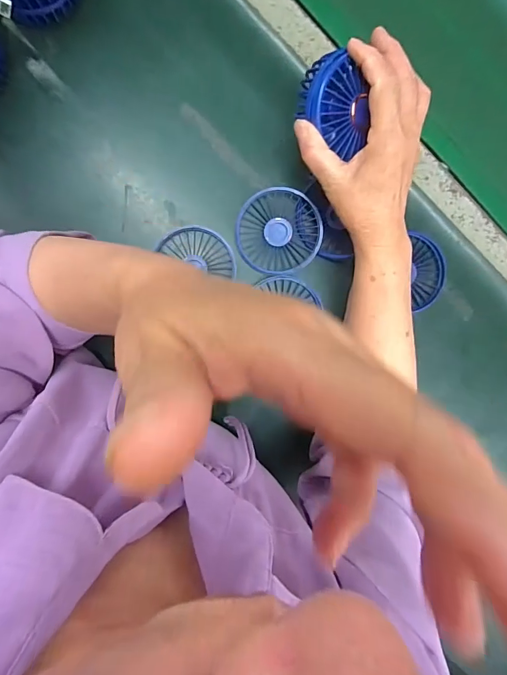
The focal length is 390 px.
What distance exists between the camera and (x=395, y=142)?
27.5 cm

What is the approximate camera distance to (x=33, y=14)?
31.1cm

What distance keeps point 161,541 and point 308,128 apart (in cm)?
29.8

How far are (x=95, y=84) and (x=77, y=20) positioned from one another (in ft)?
0.210

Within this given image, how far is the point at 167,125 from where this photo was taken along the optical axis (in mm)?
375

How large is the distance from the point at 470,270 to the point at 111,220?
1.288 ft

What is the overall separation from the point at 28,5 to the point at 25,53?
0.162 ft

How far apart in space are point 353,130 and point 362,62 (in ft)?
0.164

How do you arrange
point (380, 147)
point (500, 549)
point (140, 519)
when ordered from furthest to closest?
point (380, 147)
point (140, 519)
point (500, 549)

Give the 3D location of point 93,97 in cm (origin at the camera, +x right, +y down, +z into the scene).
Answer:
(-16.6, -25.1, 36.1)

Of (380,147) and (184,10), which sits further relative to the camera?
(184,10)

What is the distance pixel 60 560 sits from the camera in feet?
0.491

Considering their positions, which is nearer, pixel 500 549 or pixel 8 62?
pixel 500 549

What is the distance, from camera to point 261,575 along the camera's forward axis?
20.1 centimetres

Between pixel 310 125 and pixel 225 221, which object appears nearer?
pixel 310 125

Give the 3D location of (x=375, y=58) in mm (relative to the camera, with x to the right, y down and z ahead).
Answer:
(87, -202, 258)

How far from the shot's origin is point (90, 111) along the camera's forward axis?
364 mm

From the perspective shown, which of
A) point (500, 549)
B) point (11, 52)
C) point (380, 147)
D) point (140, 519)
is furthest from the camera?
point (11, 52)

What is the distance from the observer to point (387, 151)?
0.907ft

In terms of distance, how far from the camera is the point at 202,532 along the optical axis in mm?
218

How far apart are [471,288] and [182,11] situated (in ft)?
1.397

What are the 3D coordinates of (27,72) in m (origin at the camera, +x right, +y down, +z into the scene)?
(-0.229, -0.269, 0.346)

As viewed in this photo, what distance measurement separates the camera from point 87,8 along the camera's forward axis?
34.5cm
